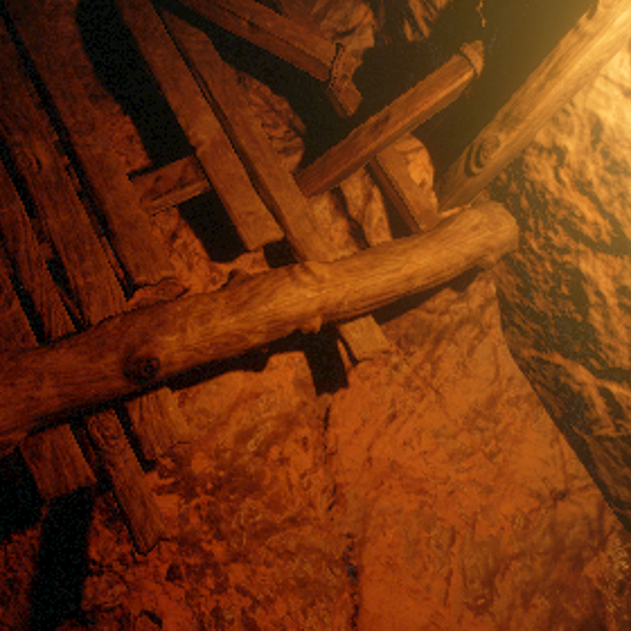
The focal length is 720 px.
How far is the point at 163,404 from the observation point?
3422 millimetres

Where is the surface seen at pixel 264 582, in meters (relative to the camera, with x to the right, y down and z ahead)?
(-0.27, 1.36, 3.68)

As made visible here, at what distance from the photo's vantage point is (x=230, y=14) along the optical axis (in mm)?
4395

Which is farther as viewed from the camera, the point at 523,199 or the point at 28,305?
the point at 523,199

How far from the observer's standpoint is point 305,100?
16.9 ft

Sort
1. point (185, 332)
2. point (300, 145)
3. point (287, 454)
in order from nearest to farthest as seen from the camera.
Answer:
point (185, 332) < point (287, 454) < point (300, 145)

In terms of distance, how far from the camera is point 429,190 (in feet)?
14.8

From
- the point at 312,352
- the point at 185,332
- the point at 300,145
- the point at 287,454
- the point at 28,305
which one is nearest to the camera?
the point at 185,332

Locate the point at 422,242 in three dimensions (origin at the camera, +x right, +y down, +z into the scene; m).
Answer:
(0.61, -0.43, 4.24)

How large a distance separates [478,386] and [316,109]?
224 centimetres

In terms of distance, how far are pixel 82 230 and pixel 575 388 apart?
316 centimetres

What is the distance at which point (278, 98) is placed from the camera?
200 inches

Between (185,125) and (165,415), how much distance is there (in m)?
1.83

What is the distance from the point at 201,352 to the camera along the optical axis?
336cm

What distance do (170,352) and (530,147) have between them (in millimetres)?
2486

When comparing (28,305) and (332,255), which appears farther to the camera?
(332,255)

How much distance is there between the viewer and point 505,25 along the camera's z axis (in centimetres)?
431

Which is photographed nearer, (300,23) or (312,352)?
(312,352)

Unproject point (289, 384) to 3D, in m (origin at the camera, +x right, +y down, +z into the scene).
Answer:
(-0.16, 0.38, 4.08)

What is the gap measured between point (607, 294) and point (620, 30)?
1.51 meters

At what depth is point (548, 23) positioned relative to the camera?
12.4 ft

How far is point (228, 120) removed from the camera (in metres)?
4.40

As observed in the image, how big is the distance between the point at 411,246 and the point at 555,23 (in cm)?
136
